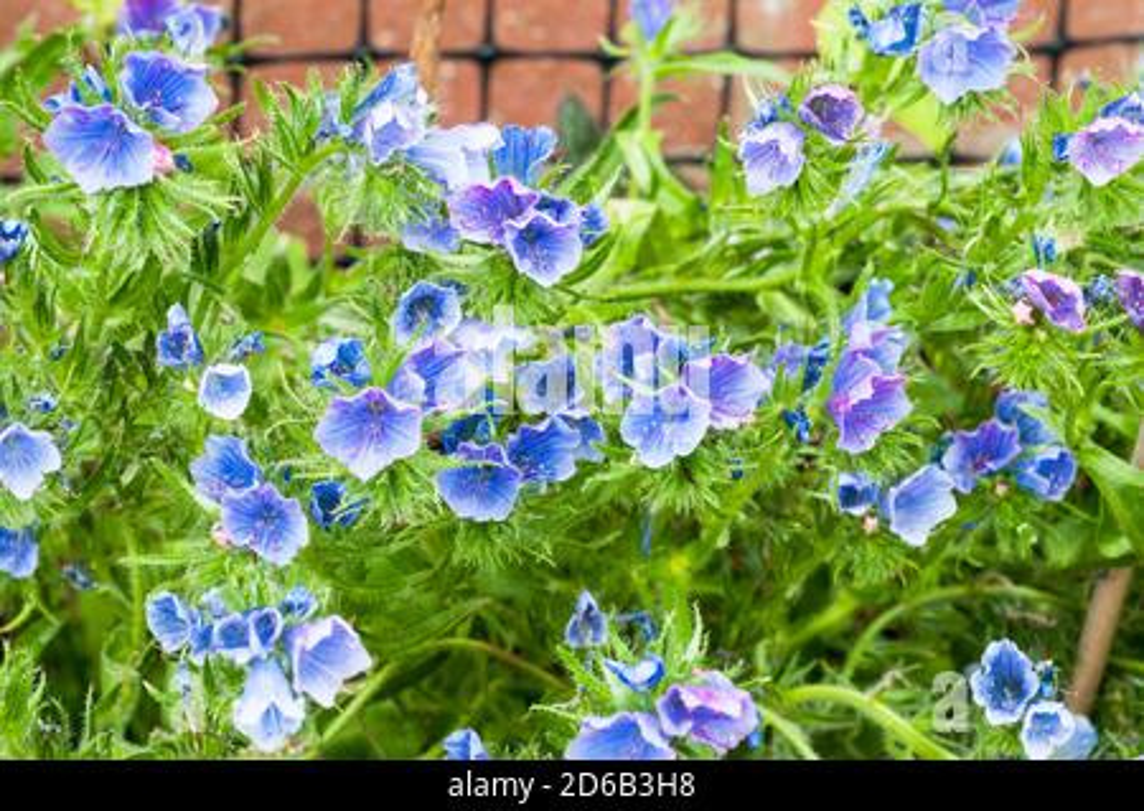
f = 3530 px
Q1. I'd like the real length of the blue flower located at (x=621, y=738), please. Reply in plain English.
A1. End to end, the blue flower located at (x=621, y=738) spans about 2.4 cm.

Q2. If I'm looking through this camera, how far away is the blue flower located at (x=621, y=738)? Reply in plain English.
A2. Relative to the camera, the blue flower located at (x=621, y=738) sits at a depth of 88.6 cm.

Q3. Along whichever side is longest, how long is the cluster of blue flowers located at (x=969, y=469)? Reply in plain English.
A3. The object referred to as the cluster of blue flowers located at (x=969, y=469) is roughly 6.4 cm long.

